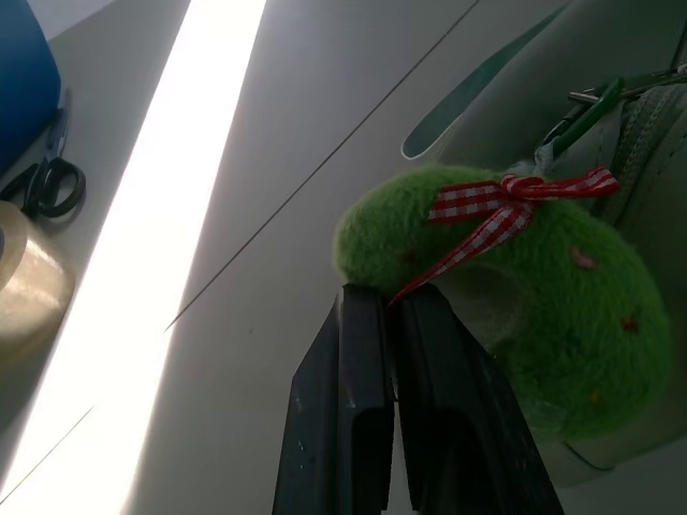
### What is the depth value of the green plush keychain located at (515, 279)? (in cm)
Approx. 8.2 centimetres.

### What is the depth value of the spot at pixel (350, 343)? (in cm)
Approx. 7.0 centimetres.

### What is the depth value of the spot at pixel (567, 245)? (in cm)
Approx. 7.8 centimetres.

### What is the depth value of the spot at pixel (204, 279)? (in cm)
Approx. 26.7 centimetres.

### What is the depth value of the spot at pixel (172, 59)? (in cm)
Approx. 41.7 centimetres.

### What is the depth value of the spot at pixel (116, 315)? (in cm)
Approx. 26.2 centimetres.

